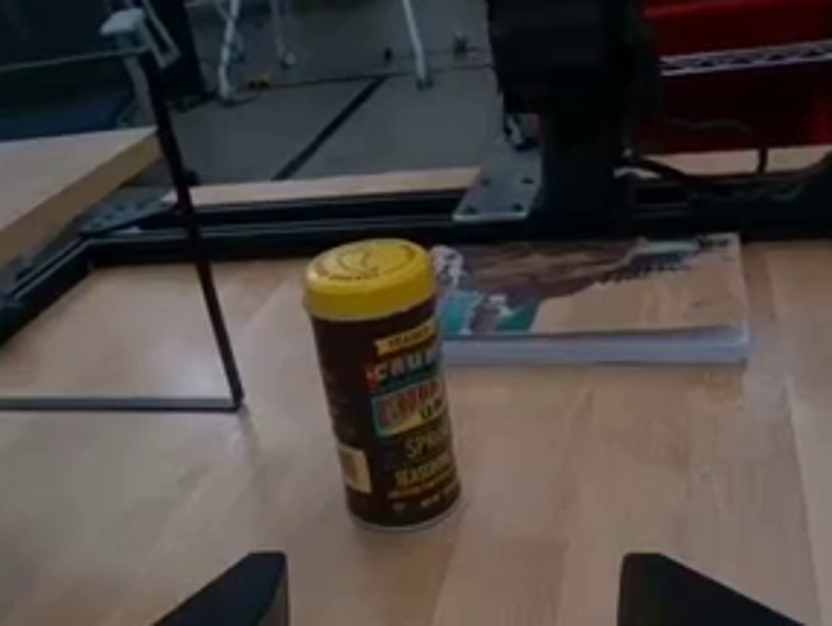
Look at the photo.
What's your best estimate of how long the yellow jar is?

11.5 centimeters.

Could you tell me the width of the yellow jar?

4.5 centimeters.

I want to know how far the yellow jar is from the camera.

35.5 centimeters.

